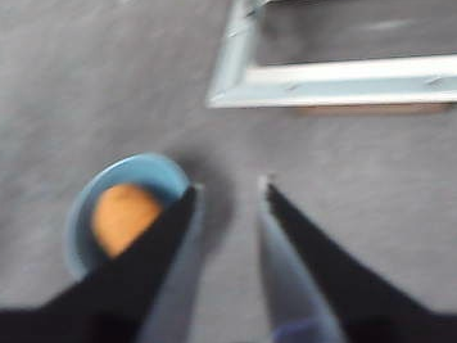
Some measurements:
Relative to the gripper, the blue bowl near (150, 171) is on the left.
The forward offset of the blue bowl from the gripper's fingertips along the gripper's pointing direction is 347 millimeters.
